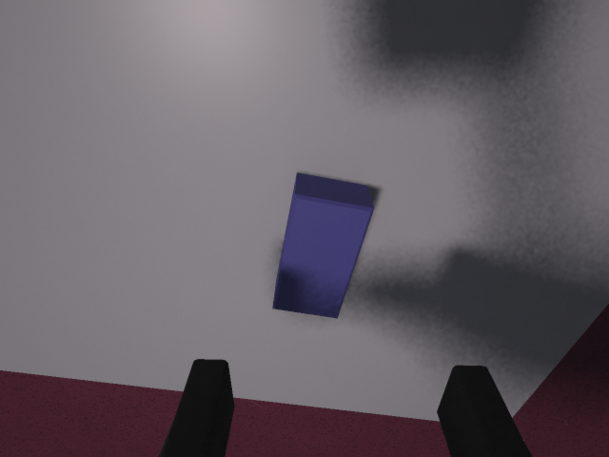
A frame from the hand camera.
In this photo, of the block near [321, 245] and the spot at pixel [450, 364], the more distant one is the spot at pixel [450, 364].
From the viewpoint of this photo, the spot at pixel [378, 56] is 11.9cm away.
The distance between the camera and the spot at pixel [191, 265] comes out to 16.7cm.
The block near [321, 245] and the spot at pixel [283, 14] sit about 7.8cm from each other.
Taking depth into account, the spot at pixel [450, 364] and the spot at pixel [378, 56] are 16.8cm apart.
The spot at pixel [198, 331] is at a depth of 19.1cm.
